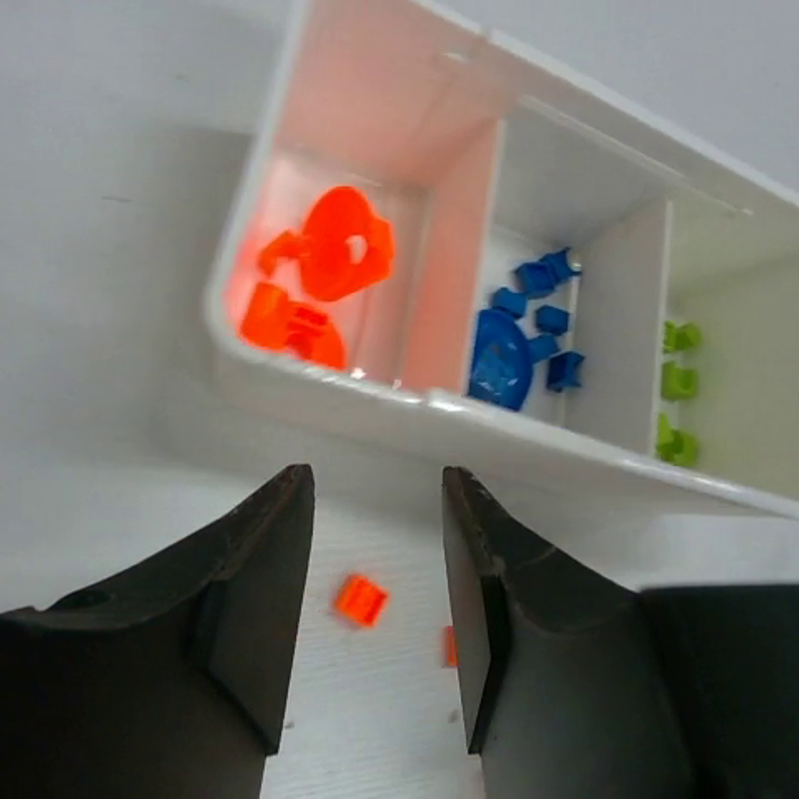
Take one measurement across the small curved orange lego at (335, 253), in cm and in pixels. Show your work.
True size ≈ 4.4 cm
Edges: (301, 284), (377, 216)
Size in pixels = √((377 - 301)² + (284 - 216)²) = 102 px
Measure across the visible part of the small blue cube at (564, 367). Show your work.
True size ≈ 1.9 cm
Edges: (562, 391), (567, 351)
Size in pixels = √((567 - 562)² + (391 - 351)²) = 40 px
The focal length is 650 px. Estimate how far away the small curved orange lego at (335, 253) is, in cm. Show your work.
Distance = focal length × true size / size in pixels = 650 × 4.4 / 102 = 28.0 cm
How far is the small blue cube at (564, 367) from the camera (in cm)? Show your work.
Distance = focal length × true size / size in pixels = 650 × 1.9 / 40 = 30.9 cm
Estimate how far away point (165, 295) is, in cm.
25.8
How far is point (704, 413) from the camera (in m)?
0.338
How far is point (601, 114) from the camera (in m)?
0.250
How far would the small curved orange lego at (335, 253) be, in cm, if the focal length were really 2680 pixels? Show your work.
Distance = focal length × true size / size in pixels = 2680 × 4.4 / 102 = 115.6 cm
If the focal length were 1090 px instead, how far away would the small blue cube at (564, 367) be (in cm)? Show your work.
Distance = focal length × true size / size in pixels = 1090 × 1.9 / 40 = 51.8 cm
